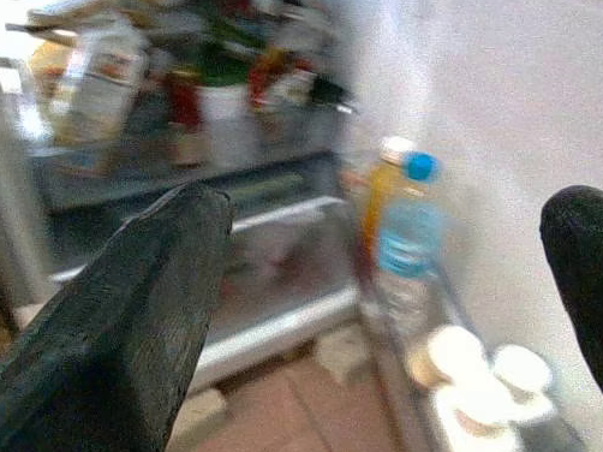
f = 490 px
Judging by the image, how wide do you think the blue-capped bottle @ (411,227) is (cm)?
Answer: 6.1 centimeters.
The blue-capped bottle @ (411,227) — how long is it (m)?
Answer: 0.178 meters.
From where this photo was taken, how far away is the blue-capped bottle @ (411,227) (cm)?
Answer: 46.0 centimeters.
